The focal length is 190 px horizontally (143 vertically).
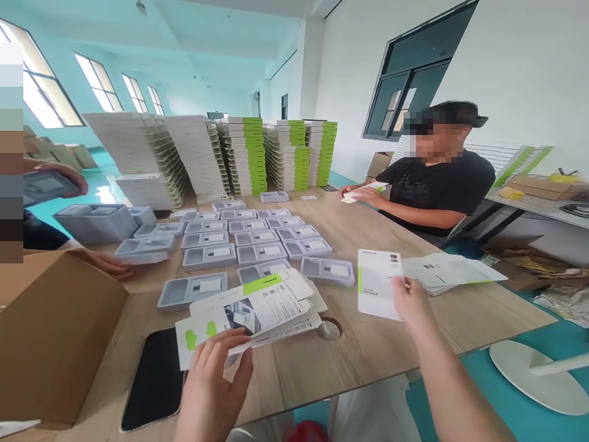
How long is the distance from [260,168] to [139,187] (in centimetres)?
52.9

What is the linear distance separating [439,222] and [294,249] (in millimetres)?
590

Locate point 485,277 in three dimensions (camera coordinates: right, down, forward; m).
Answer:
(0.504, 0.197, 0.517)

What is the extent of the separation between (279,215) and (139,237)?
49.7cm

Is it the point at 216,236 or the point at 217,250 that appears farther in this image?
the point at 216,236

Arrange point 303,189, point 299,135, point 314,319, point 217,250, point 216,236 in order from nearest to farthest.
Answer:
point 314,319 → point 217,250 → point 216,236 → point 299,135 → point 303,189

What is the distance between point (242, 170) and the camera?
0.952 m

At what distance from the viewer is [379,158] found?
2.244 m

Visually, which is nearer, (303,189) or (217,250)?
(217,250)

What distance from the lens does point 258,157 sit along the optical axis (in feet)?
3.006

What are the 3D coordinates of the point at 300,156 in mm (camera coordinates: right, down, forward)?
(32, -454, 994)

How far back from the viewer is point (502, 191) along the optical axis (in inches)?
52.98

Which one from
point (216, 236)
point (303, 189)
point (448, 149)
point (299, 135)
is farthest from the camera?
point (303, 189)

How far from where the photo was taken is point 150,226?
686 mm

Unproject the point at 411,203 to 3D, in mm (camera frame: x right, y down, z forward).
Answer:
(562, -114, 923)

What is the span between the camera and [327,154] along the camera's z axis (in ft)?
3.630

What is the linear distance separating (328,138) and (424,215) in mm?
718

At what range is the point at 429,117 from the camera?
0.757 m

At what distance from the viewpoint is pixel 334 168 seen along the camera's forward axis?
4141mm

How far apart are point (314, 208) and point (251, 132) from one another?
21.02 inches

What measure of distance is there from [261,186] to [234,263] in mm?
635

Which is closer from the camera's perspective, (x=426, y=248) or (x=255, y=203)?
(x=426, y=248)

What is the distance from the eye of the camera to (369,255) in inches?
18.14
